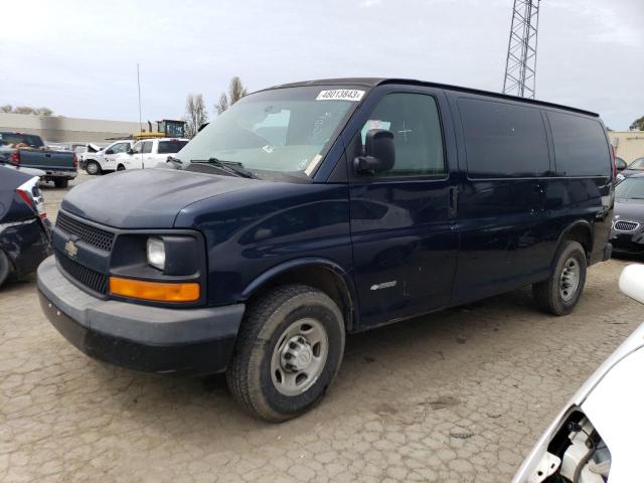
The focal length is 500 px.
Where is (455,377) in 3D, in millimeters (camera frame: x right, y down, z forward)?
(1008, 1031, 3766)

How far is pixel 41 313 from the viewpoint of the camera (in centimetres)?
471

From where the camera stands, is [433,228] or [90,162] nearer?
[433,228]

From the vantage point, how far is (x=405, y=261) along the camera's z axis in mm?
3473

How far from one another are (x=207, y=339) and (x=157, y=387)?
1122 millimetres

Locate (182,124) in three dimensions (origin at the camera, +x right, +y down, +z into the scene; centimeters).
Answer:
(-1182, -995, 4225)

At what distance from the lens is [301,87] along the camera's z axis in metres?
3.79

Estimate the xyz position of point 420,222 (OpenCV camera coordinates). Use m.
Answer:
(0.70, -0.13, 3.55)

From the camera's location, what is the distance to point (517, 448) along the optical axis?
2.90 meters

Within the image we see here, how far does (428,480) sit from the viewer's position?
2592 mm

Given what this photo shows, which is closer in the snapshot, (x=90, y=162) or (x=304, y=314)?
(x=304, y=314)

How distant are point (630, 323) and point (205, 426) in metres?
4.49

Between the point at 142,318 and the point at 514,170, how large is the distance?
332cm

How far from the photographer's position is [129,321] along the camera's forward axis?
254 cm

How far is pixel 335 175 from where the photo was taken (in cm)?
309

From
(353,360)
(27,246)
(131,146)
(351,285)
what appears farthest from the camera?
(131,146)

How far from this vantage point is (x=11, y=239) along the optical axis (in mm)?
5219

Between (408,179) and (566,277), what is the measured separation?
284 centimetres

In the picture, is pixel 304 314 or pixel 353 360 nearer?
pixel 304 314

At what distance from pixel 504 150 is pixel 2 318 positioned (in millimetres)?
4759

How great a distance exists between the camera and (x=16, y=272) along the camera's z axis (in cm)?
538

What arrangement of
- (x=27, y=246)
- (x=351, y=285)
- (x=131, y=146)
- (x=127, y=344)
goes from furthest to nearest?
(x=131, y=146), (x=27, y=246), (x=351, y=285), (x=127, y=344)

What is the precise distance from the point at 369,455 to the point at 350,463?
0.13m
